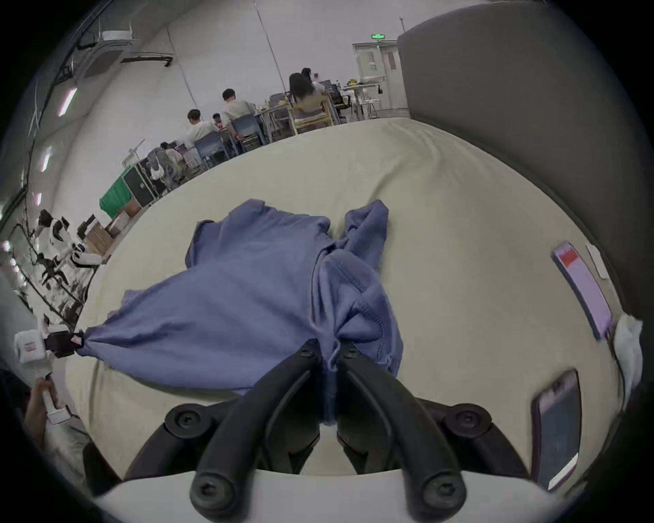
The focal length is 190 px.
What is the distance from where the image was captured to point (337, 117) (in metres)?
2.752

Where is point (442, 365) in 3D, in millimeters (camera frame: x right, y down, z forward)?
(107, 96, 142)

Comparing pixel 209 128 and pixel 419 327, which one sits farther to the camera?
pixel 209 128

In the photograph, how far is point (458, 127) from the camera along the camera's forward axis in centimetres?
49.0

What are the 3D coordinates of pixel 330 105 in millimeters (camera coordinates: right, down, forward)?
(55, -2253, 2208)

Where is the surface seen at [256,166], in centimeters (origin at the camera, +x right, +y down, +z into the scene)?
(-28.4, -38.4, 68.6)

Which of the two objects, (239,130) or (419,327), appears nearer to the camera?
(419,327)

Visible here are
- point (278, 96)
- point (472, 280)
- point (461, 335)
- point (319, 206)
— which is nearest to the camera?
point (461, 335)

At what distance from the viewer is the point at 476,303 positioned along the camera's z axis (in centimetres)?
16.9

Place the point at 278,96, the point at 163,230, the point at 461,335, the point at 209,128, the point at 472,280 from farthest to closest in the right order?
the point at 278,96
the point at 209,128
the point at 163,230
the point at 472,280
the point at 461,335

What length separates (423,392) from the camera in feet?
0.434

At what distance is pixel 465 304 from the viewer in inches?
6.79

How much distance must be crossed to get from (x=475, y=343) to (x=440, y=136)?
2.304 ft

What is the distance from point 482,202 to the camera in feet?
0.868

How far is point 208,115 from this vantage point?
386.0cm

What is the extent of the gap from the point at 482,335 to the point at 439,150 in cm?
51.7

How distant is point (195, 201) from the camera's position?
0.627 metres

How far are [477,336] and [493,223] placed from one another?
0.196 meters

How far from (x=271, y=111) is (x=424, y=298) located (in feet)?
11.447

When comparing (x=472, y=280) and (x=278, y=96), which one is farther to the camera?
(x=278, y=96)

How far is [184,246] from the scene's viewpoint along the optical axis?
15.98 inches

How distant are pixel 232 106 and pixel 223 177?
237.5cm

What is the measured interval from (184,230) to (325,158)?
0.478 m
